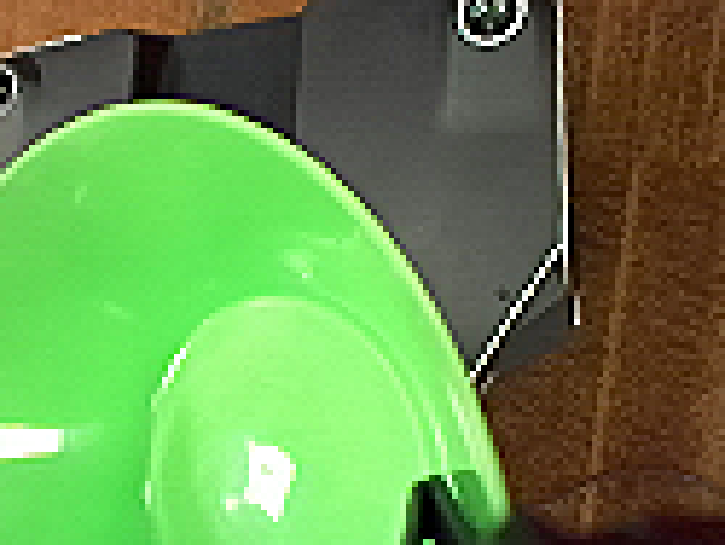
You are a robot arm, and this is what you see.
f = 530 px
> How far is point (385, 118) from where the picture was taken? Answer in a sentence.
The depth of point (385, 118) is 44.6 centimetres.
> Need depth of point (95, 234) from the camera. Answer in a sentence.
The depth of point (95, 234) is 17.5 centimetres.
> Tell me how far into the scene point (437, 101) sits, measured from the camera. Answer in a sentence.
The range from the camera to point (437, 101) is 43.1 centimetres.
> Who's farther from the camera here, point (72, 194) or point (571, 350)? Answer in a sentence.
Comparing point (571, 350) and point (72, 194), the more distant object is point (571, 350).
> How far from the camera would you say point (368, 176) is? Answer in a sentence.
In this image, the depth of point (368, 176) is roughly 44.2 centimetres.
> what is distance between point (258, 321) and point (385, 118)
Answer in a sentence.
The distance from point (258, 321) to point (385, 118) is 30.8 centimetres.
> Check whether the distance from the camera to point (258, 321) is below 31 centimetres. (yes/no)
Yes.
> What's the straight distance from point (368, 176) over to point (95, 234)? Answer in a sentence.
Point (95, 234) lies at a distance from point (368, 176) of about 29.1 centimetres.
